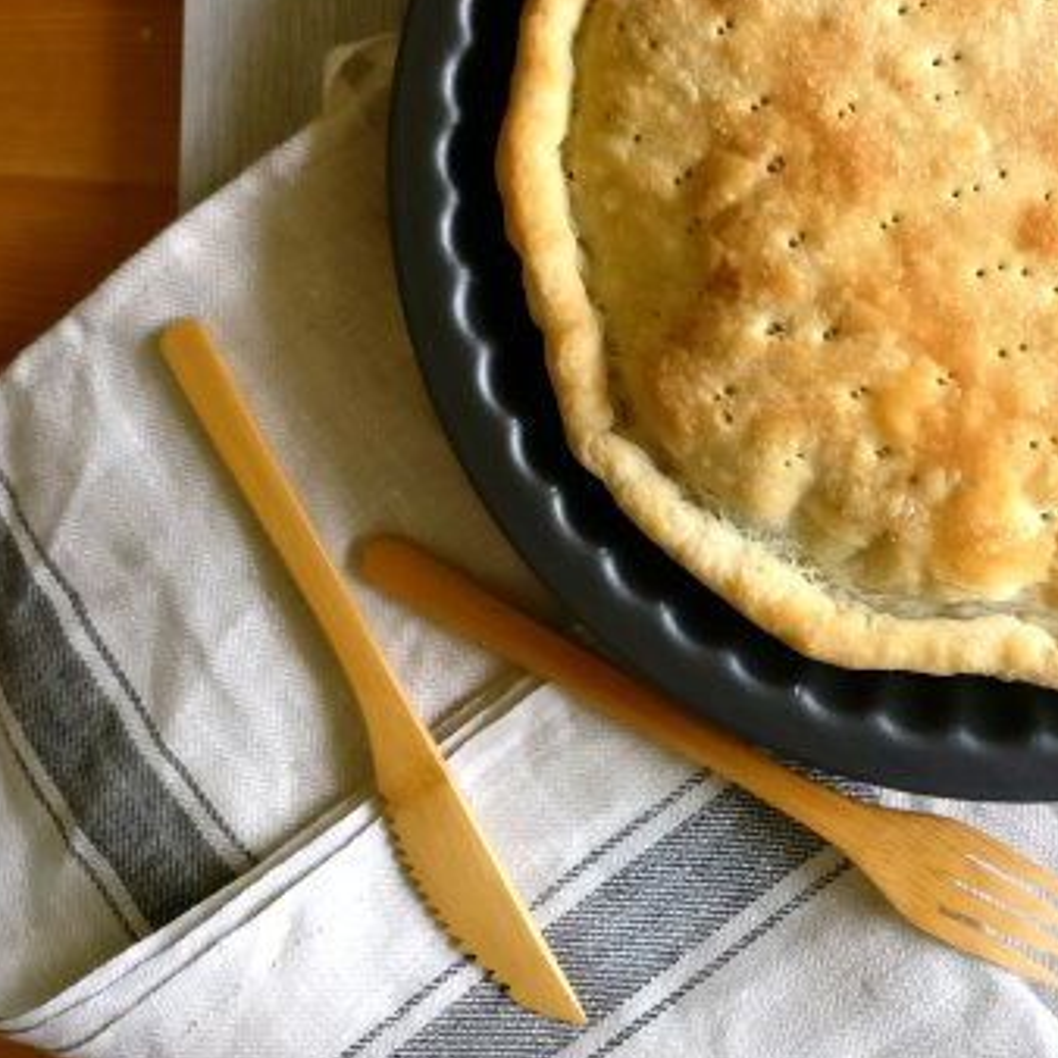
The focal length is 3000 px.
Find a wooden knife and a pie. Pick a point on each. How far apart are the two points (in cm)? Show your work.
Wooden knife: at (383, 705), depth ≈ 72.3 cm
Pie: at (1034, 161), depth ≈ 67.8 cm
Offset across the image ≈ 20.1 cm
Depth offset = 72.3 − 67.8 = 4.5 cm
Distance = √(offset across the image² + depth offset²) = √(20.1² + 4.5²) = 20.6 cm
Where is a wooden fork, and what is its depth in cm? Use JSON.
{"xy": [868, 834], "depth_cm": 72.0}
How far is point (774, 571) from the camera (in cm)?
68.5
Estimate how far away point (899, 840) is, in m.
0.721
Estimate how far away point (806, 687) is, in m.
0.694
